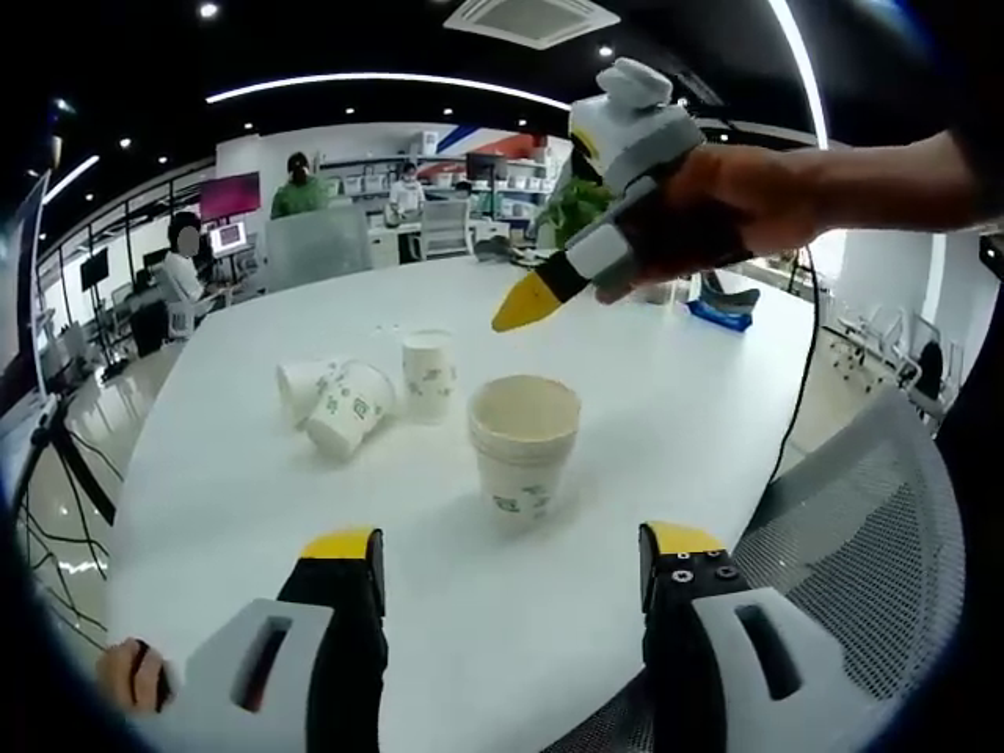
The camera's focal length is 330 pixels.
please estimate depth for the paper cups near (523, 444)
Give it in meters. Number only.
0.191
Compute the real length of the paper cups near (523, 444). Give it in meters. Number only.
0.100
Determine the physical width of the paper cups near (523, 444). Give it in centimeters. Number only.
6.7
